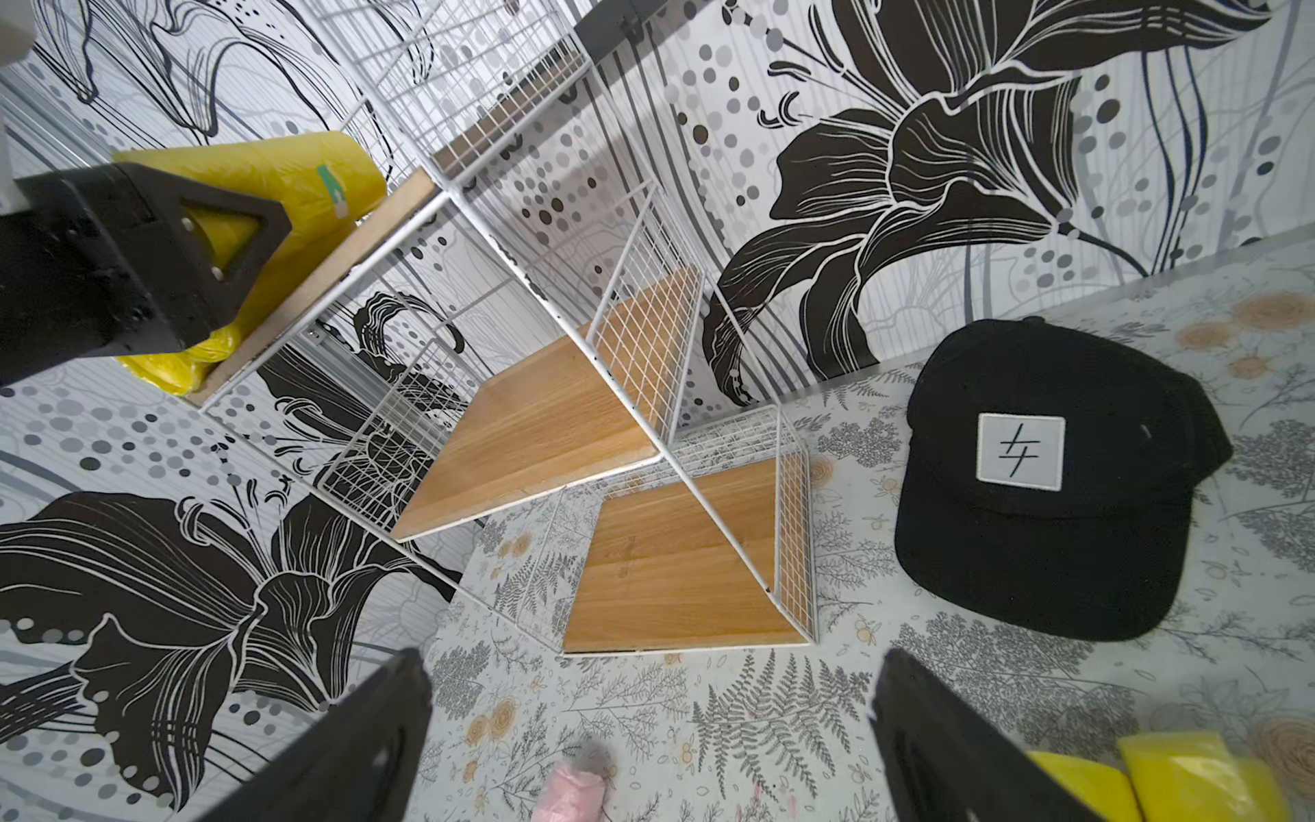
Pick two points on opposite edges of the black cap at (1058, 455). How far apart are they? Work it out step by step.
Real span ≈ 19.5 cm
Edges: (994, 617), (1105, 340)
Span in the image = √((1105 - 994)² + (617 - 340)²) = 298 px
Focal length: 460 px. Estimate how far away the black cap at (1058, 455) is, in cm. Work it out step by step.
Distance from the camera = focal length · real span / span in the image = 460 · 19.5 / 298 = 30.1 cm
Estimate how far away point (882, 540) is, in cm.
40.8
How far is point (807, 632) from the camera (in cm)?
37.7
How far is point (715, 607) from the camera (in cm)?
44.8
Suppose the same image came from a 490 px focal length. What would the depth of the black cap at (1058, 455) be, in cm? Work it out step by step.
Distance from the camera = focal length · real span / span in the image = 490 · 19.5 / 298 = 32.1 cm
